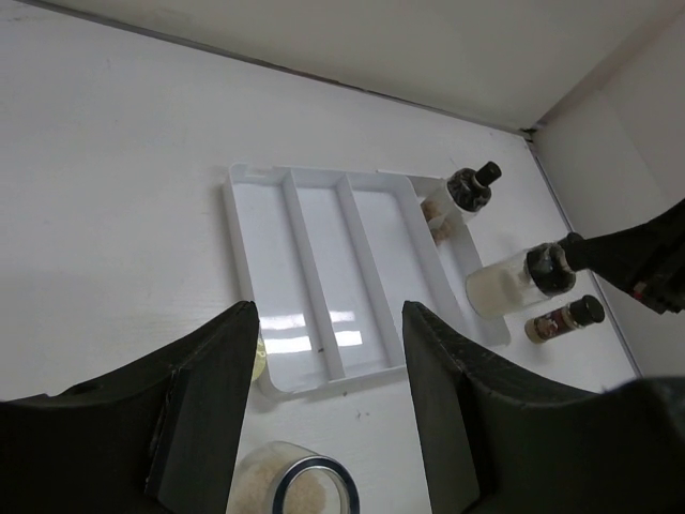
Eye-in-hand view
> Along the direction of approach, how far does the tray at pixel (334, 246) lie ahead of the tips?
That'd be 26.7 cm.
